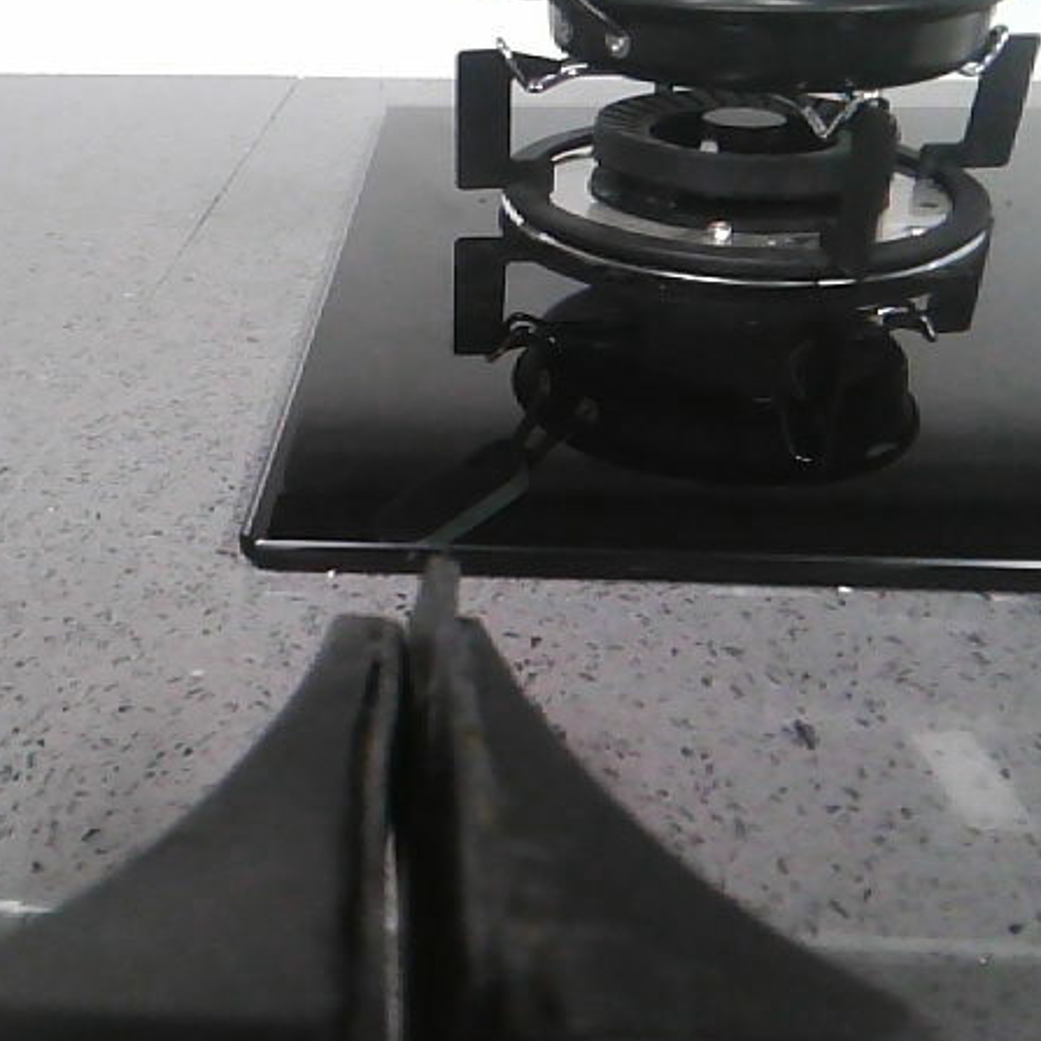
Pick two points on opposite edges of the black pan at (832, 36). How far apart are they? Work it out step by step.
Real span: about 13.4 cm
Opposite edges: (553, 17), (990, 17)
Apparent span = 990 - 553 = 437 px
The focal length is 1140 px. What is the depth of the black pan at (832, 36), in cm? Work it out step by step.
Distance = focal length * real span / apparent span = 1140 * 13.4 / 437 = 35.0 cm
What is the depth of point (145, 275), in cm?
39.8
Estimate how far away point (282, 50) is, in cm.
68.6
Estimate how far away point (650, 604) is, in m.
0.231
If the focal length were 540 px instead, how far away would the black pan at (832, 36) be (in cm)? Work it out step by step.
Distance = focal length * real span / apparent span = 540 * 13.4 / 437 = 16.6 cm
